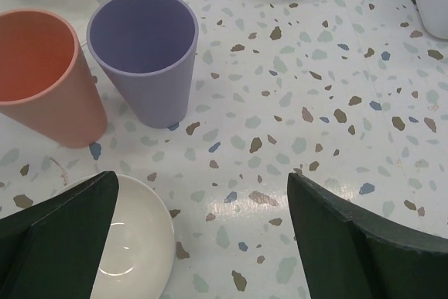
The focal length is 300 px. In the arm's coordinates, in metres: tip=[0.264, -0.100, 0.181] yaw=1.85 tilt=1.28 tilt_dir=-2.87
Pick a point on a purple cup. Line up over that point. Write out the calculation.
Purple cup: at (141, 35)
Spot straight below the gripper: (204, 226)
Gap right in the picture ~ -0.060 m
Gap up in the picture ~ 0.163 m
Picture right, in the arm's axes = (cos(yaw), sin(yaw)) = (cos(1.85), sin(1.85)) = (-0.276, 0.961)
Picture up, in the arm's axes = (-sin(yaw), cos(yaw)) = (-0.961, -0.276)
Move = gap right * picture right + gap up * picture up = -0.060 * (-0.276, 0.961) + 0.163 * (-0.961, -0.276) = (-0.140, -0.103) m
Goal = tip + move = (0.264, -0.100) + (-0.140, -0.103) = (0.124, -0.203) m
Length of the move = sqrt((-0.140)**2 + (-0.103)**2) = 0.174 m
Lined up before the move (within 0.02 m)? 0.174 >= 0.02, so no
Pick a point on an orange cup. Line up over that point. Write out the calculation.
Orange cup: at (29, 71)
Spot straight below the gripper: (204, 226)
Gap right in the picture ~ -0.164 m
Gap up in the picture ~ 0.128 m
Picture right, in the arm's axes = (cos(yaw), sin(yaw)) = (cos(1.85), sin(1.85)) = (-0.276, 0.961)
Picture up, in the arm's axes = (-sin(yaw), cos(yaw)) = (-0.961, -0.276)
Move = gap right * picture right + gap up * picture up = -0.164 * (-0.276, 0.961) + 0.128 * (-0.961, -0.276) = (-0.078, -0.193) m
Goal = tip + move = (0.264, -0.100) + (-0.078, -0.193) = (0.186, -0.293) m
Length of the move = sqrt((-0.078)**2 + (-0.193)**2) = 0.208 m
Lined up before the move (within 0.02 m)? 0.208 >= 0.02, so no
